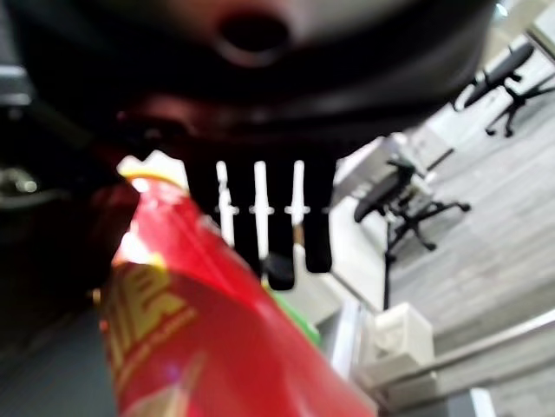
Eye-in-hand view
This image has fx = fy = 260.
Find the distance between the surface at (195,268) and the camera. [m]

0.082 metres

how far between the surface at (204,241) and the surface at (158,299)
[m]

0.025 metres

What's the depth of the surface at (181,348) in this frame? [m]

0.064 metres

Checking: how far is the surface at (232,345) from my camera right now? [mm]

62 millimetres

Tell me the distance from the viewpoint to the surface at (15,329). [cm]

9.3 centimetres

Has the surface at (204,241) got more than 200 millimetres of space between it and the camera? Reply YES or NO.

NO

